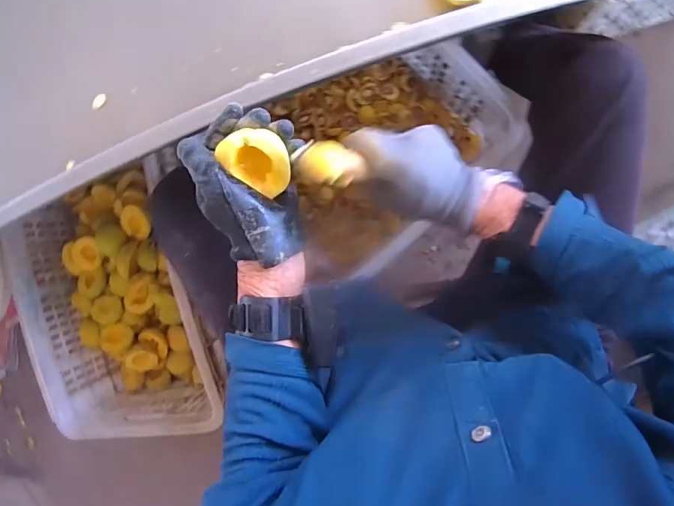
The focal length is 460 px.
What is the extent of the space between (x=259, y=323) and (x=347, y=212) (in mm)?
441

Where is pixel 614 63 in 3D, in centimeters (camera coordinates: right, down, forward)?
(27.8, -18.3, 37.2)

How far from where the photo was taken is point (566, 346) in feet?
1.292

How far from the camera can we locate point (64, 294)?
802 millimetres

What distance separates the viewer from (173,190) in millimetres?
518

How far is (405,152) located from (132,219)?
587 mm

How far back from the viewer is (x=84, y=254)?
2.590ft

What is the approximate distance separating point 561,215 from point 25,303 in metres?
0.819

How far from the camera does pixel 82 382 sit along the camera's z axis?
0.775 meters

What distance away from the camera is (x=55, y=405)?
0.693 metres

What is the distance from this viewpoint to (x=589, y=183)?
402mm

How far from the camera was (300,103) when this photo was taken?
0.767 meters

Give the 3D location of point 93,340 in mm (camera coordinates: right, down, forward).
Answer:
(-482, 182, 820)

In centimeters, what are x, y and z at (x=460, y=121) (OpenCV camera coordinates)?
(20.8, -21.9, 73.5)

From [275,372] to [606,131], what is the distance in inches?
14.99

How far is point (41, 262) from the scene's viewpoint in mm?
747
